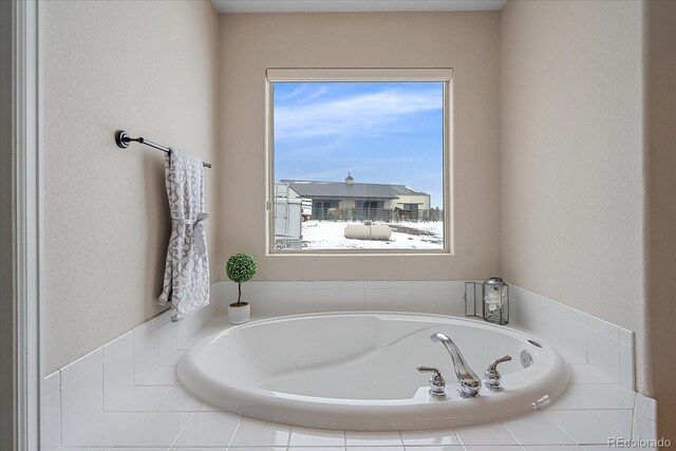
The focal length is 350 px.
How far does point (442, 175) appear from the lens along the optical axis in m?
2.40

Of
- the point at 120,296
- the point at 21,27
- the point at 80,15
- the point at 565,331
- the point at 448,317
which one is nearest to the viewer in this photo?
the point at 21,27

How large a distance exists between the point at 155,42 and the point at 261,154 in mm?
893

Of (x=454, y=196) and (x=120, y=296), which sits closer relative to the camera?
(x=120, y=296)

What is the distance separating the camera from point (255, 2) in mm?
2146

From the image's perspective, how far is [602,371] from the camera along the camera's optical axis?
4.58ft

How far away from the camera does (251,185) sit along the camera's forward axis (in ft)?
7.47

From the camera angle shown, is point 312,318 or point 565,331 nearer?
point 565,331

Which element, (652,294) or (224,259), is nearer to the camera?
(652,294)

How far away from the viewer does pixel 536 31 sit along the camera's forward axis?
72.7 inches

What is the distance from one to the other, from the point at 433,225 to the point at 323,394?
1.28 meters

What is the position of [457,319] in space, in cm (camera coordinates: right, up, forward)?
(70, -55, 204)

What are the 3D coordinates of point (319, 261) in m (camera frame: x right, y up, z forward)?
(-0.12, -0.23, 2.29)

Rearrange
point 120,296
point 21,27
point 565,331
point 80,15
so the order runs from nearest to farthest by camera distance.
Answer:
point 21,27 < point 80,15 < point 120,296 < point 565,331

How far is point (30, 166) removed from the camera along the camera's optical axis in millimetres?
867

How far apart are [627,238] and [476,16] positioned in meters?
1.71

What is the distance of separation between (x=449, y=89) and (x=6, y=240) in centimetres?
232

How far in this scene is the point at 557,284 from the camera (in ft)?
5.64

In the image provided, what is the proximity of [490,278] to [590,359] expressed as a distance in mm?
775

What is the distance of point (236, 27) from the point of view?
2.25 metres

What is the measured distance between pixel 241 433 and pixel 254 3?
2282 millimetres

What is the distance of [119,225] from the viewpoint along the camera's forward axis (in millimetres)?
1259

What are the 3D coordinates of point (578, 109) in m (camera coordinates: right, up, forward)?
(1.04, 0.50, 1.52)
